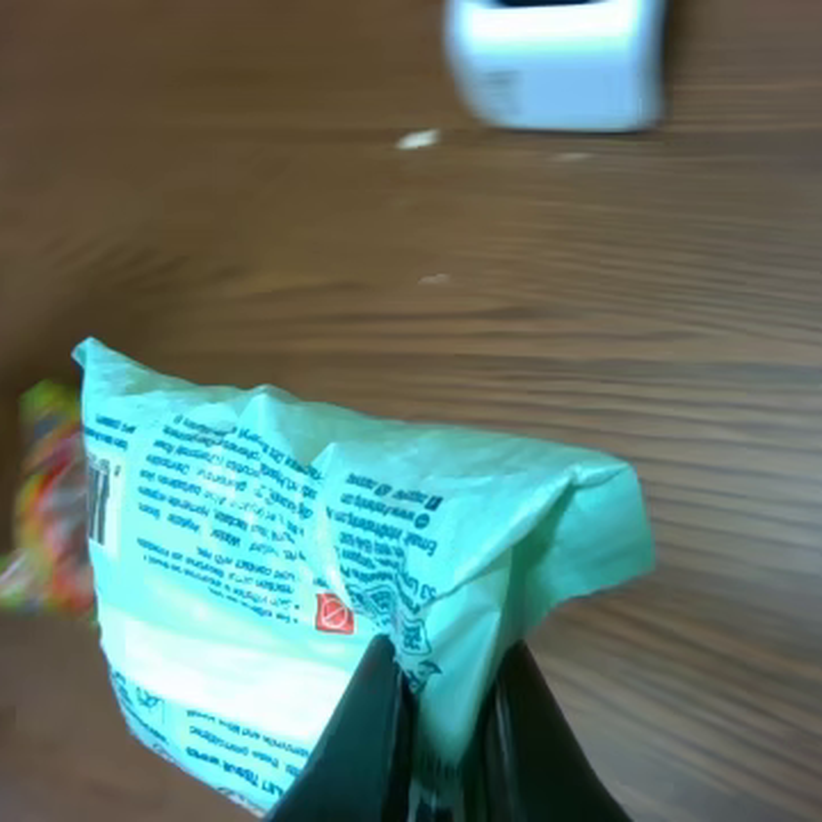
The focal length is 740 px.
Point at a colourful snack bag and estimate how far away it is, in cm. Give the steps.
Position in the image: (39, 578)
Edges: (28, 608), (48, 383)
Size in pixels = sqrt((48 - 28)^2 + (608 - 383)^2) = 226 px
Physical size: about 12.4 cm
Depth = focal length * physical size / size in pixels = 740 * 12.4 / 226 = 40.6 cm
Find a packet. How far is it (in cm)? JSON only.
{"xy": [309, 526], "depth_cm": 10.0}
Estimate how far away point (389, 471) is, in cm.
9.8
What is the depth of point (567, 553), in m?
0.09
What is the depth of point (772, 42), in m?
0.34
